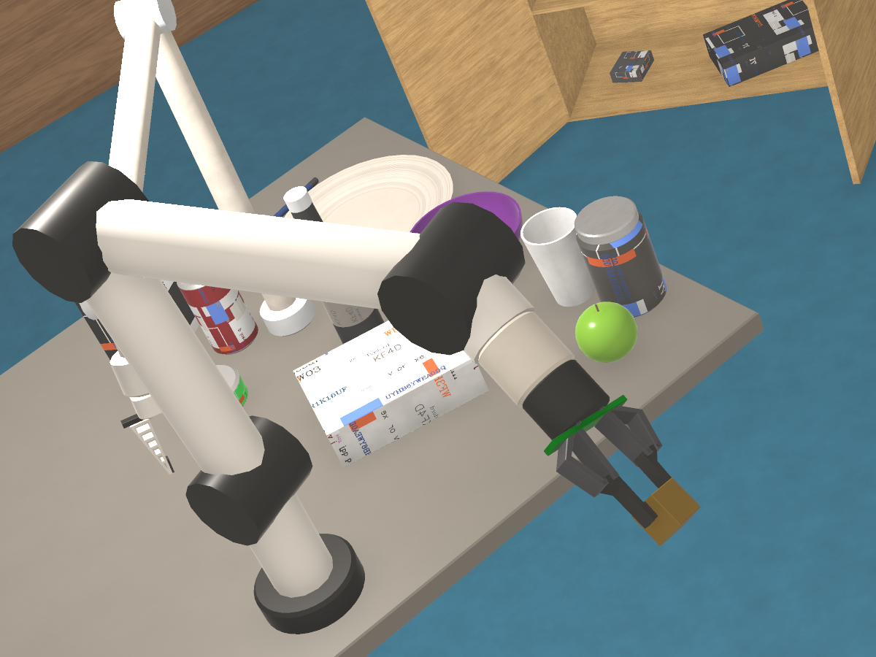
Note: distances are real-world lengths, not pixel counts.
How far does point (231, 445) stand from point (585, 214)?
547mm

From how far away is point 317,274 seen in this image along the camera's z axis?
62.19 inches

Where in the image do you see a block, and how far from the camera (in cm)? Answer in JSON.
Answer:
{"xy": [669, 511], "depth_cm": 148.2}

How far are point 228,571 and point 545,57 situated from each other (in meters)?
2.07

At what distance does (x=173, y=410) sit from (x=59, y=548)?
1.641ft

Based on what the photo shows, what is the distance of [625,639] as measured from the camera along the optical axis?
2.81m

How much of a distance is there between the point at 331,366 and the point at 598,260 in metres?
0.35

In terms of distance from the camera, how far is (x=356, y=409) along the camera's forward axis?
2107mm

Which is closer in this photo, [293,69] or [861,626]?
[861,626]

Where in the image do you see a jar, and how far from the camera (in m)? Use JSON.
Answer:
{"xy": [620, 255], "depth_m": 2.084}

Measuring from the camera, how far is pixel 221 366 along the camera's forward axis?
7.558 ft

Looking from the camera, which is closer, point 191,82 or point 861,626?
point 191,82

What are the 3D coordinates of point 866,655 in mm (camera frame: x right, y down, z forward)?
(625, 477, 2623)

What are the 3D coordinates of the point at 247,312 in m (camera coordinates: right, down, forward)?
(-0.251, -0.021, 2.368)

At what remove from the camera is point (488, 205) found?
236.8 cm

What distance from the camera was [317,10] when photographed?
4.83 meters

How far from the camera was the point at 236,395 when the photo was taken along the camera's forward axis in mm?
2266

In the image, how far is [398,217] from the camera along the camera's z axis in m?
2.48

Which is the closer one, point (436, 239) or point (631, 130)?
point (436, 239)
